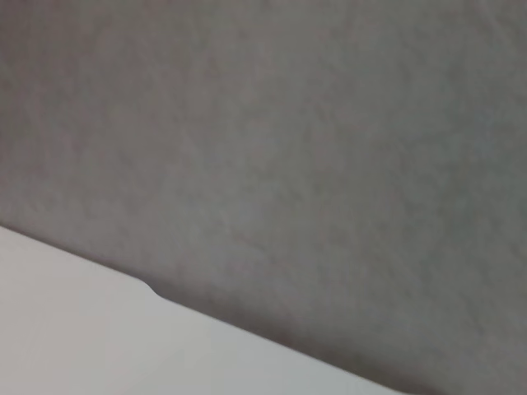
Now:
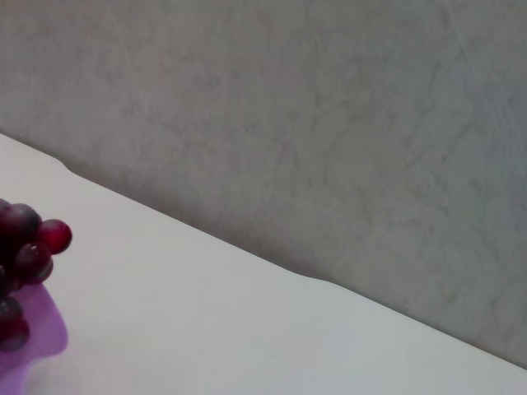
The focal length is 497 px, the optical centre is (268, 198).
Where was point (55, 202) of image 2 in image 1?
[151, 342]
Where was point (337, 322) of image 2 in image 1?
out of view
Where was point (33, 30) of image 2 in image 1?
[111, 158]
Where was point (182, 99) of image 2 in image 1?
[264, 216]
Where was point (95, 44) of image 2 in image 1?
[173, 168]
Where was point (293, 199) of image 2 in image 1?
[392, 314]
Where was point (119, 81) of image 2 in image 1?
[199, 202]
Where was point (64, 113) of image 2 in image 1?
[147, 235]
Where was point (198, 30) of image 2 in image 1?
[275, 149]
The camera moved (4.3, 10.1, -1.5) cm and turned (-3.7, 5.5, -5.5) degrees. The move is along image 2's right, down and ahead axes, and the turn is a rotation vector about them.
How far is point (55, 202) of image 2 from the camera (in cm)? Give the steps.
Same point in image 1: (151, 342)
Lens distortion: small
Corrected for the turn = (151, 342) rotated by (3.7, -5.5, 5.5) degrees = (90, 297)
Shift in y = 297 - 202 = 95 px
Pixels from centre = 297 - 198 = 99 px
Depth = (focal length * move down - pixels from centre * move ahead) / shift = (497 * 10.1 - 99 * (-1.5)) / 95 = (5019.7 - (-148.5)) / 95 = 5168.2 / 95 = 54.4 cm
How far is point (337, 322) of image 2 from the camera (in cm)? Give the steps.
Same point in image 1: out of view, so can't triangulate
Depth ~ 50.0 cm
